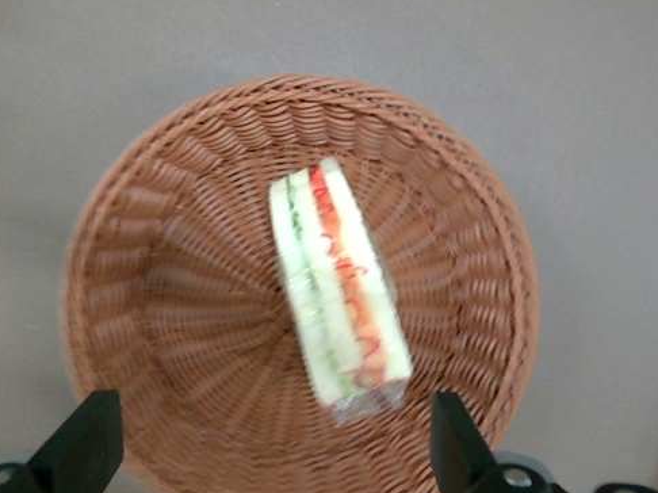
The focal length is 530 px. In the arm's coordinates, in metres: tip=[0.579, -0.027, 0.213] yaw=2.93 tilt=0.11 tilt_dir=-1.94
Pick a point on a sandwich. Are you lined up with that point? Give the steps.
Sandwich: at (337, 293)
Going straight down, the gripper lands at: (291, 322)
Gap right in the image ≈ 0.024 m
Gap up in the image ≈ 0.015 m
Image right, in the arm's axes = (cos(yaw), sin(yaw)) = (cos(2.93), sin(2.93)) = (-0.978, 0.210)
Image up, in the arm's axes = (-sin(yaw), cos(yaw)) = (-0.210, -0.978)
Move = gap right * image right + gap up * image up = 0.024 * (-0.978, 0.210) + 0.015 * (-0.210, -0.978) = (-0.027, -0.010) m
Target = tip + move = (0.579, -0.027) + (-0.027, -0.010) = (0.552, -0.037) m
Length of the move = sqrt((-0.027)^2 + (-0.010)^2) = 0.029 m
Lined up (within 0.02 m)? 0.029 >= 0.02, so no
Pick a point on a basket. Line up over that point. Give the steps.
Basket: at (153, 306)
Going straight down, the gripper lands at: (291, 322)
Gap right in the image ≈ -0.098 m
Gap up in the image ≈ -0.009 m (as if seen from straight overhead; perspective puts the point's pixel above the landing spot)
Image right, in the arm's axes = (cos(yaw), sin(yaw)) = (cos(2.93), sin(2.93)) = (-0.978, 0.210)
Image up, in the arm's axes = (-sin(yaw), cos(yaw)) = (-0.210, -0.978)
Move = gap right * image right + gap up * image up = -0.098 * (-0.978, 0.210) + (-0.009) * (-0.210, -0.978) = (0.098, -0.012) m
Target = tip + move = (0.579, -0.027) + (0.098, -0.012) = (0.677, -0.039) m
Length of the move = sqrt(0.098^2 + (-0.012)^2) = 0.099 m
Lined up already (within 0.02 m)? 0.099 >= 0.02, so no
